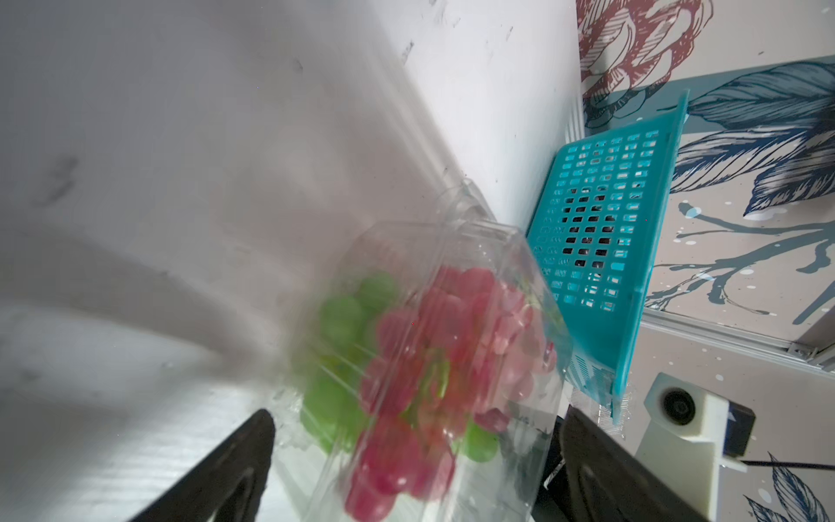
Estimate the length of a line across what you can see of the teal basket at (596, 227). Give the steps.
Physical span ~ 10.9 cm
Edge pixels: (529, 228), (654, 256)
Span in pixels = sqrt((654 - 529)**2 + (256 - 228)**2) = 128 px
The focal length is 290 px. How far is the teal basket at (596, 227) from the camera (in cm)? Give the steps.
Distance from the camera = focal length * physical span / span in pixels = 290 * 10.9 / 128 = 24.7 cm
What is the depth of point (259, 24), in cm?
9.2
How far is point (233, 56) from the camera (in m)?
0.088
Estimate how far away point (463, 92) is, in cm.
18.0
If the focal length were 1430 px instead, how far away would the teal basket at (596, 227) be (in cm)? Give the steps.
Distance from the camera = focal length * physical span / span in pixels = 1430 * 10.9 / 128 = 121.8 cm
